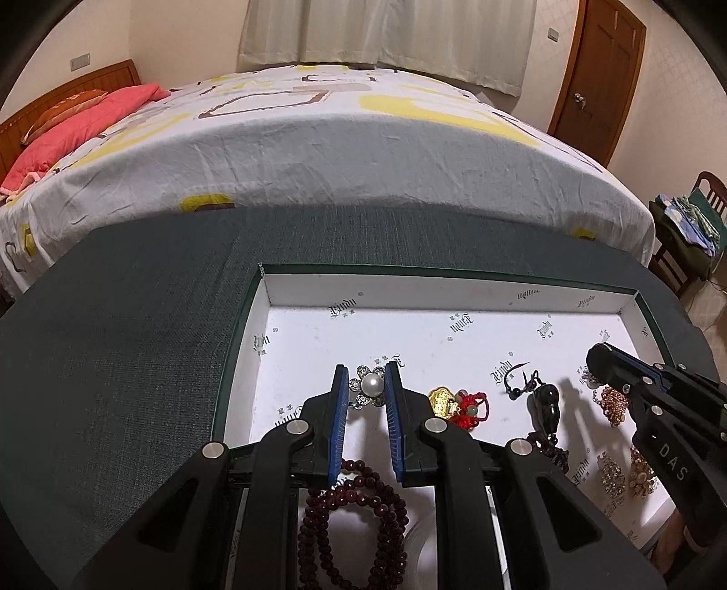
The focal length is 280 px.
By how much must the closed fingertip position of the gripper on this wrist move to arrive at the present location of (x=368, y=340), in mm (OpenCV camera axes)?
(1, -13, 32)

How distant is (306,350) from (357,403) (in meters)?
0.04

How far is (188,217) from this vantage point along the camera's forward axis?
0.877ft

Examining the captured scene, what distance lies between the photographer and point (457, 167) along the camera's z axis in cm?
29.2

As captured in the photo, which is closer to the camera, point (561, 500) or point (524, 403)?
point (561, 500)

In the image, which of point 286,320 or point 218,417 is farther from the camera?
point 286,320

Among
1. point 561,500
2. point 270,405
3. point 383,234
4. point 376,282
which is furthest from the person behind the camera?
point 383,234

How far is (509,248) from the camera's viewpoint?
27.1cm

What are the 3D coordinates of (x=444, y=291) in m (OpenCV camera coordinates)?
(0.048, -0.008, 0.169)

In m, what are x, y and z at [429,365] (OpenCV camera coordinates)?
(0.036, 0.035, 0.155)

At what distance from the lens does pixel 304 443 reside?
0.07m

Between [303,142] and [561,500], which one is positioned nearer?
[561,500]

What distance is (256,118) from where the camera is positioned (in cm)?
26.1

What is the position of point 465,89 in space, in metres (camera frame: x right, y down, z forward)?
(0.581, -1.271, 1.213)

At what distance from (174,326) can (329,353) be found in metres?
0.12

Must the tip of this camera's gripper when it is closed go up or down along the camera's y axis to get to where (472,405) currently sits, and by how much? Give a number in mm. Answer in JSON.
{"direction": "down", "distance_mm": 19}

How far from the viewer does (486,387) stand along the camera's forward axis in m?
0.15

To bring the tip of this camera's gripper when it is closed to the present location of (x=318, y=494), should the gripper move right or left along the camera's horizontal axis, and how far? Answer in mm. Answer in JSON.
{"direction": "left", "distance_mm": 20}

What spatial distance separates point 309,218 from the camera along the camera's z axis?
274mm

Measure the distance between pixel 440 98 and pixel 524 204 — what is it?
0.34 metres

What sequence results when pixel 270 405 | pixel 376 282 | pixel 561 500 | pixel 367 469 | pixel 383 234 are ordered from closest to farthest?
pixel 561 500 → pixel 367 469 → pixel 270 405 → pixel 376 282 → pixel 383 234

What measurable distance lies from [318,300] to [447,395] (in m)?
0.09

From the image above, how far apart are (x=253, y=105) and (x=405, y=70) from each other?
4.348ft

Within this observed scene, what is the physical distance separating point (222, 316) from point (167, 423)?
0.08m

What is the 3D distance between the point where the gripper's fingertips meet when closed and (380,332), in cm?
4.1

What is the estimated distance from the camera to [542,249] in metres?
0.28

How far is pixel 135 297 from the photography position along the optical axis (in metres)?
0.18
